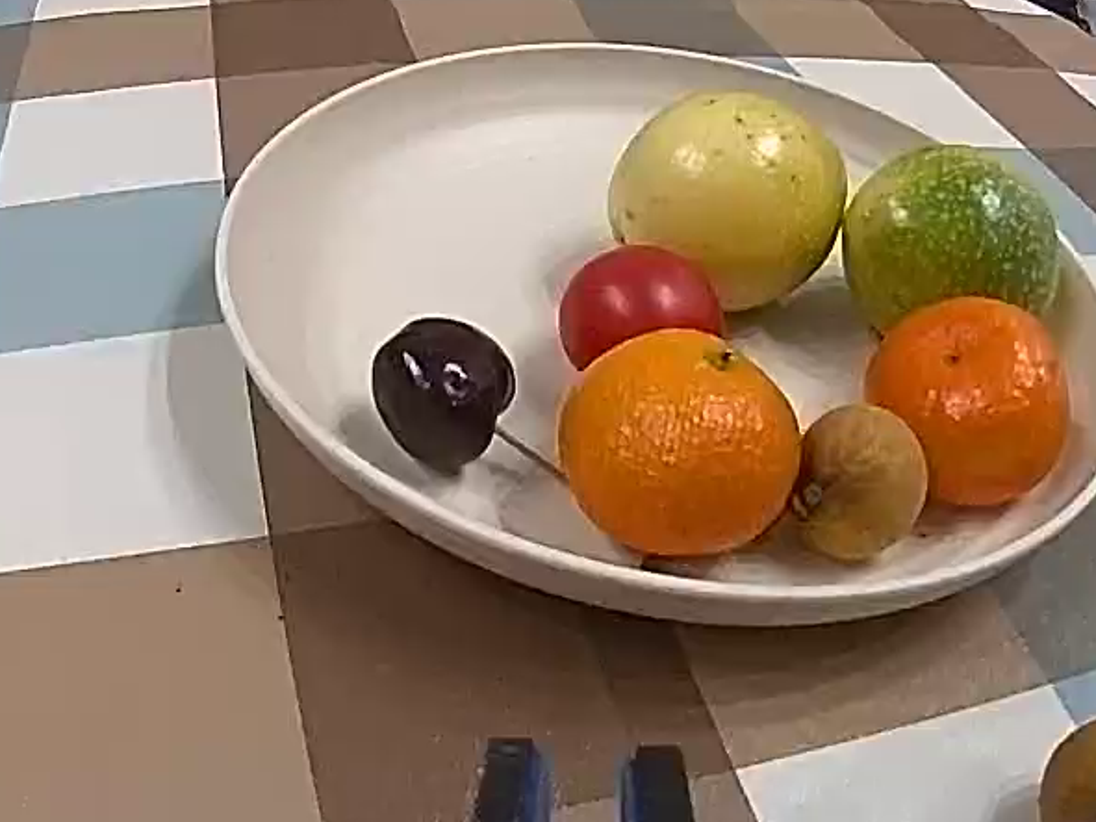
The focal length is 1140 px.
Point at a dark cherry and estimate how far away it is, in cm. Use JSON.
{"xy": [444, 385], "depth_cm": 22.5}
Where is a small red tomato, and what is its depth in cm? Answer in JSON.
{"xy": [629, 292], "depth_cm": 24.2}
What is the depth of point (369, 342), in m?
0.263
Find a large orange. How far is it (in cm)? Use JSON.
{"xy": [681, 444], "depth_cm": 20.1}
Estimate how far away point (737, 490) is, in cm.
20.3
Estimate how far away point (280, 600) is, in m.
0.214
